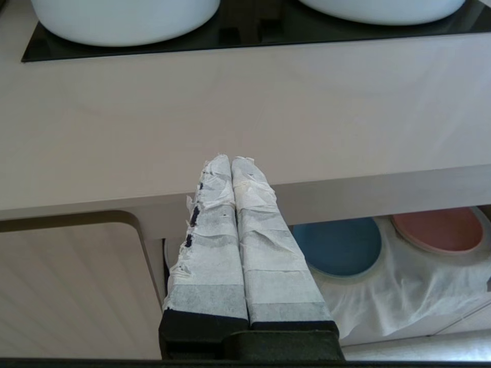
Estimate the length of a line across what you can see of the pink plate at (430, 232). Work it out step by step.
Physical span ≈ 19.6 cm
Endpoints: (402, 235), (482, 227)
Span in the image = √((482 - 402)² + (235 - 227)²) = 80 px
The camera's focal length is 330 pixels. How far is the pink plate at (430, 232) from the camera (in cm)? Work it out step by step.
Distance from the camera = focal length × physical span / span in the image = 330 × 19.6 / 80 = 80.9 cm
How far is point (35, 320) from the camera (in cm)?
55.7
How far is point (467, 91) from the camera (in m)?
0.455
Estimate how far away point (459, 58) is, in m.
0.510
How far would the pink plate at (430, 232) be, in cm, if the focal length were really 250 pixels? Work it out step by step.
Distance from the camera = focal length × physical span / span in the image = 250 × 19.6 / 80 = 61.2 cm
